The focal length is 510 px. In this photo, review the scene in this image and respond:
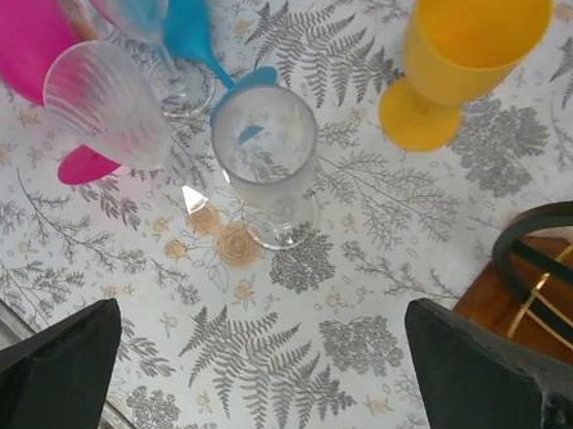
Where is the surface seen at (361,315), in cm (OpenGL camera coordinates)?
(6.6, -8.9, -43.9)

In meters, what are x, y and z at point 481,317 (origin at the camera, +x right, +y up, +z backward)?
(0.164, -0.088, -0.426)

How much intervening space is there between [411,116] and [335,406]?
0.880 feet

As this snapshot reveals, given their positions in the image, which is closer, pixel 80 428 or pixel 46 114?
pixel 80 428

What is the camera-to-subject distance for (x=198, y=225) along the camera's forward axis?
1.504 feet

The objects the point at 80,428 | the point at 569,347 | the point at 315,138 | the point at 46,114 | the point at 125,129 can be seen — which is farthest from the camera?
the point at 46,114

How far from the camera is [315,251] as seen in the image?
451 mm

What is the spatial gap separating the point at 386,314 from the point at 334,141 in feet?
0.534

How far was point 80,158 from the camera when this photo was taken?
413 millimetres

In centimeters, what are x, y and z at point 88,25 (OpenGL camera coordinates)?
(-19.6, 18.7, -49.9)

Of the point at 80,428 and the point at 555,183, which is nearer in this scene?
the point at 80,428

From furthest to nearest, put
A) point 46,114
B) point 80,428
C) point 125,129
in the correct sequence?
1. point 46,114
2. point 125,129
3. point 80,428

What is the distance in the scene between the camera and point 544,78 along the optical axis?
0.478 m

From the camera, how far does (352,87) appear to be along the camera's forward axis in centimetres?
48.1

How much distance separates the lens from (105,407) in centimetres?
42.8

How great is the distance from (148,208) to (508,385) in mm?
411

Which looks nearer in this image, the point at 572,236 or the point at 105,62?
the point at 105,62

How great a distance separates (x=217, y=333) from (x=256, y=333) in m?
0.034

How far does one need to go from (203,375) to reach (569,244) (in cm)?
33.6

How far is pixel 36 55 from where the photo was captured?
1.383 feet

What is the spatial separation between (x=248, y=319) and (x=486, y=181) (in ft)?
0.807

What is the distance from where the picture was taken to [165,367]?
0.433 metres

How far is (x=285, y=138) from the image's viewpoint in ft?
0.837
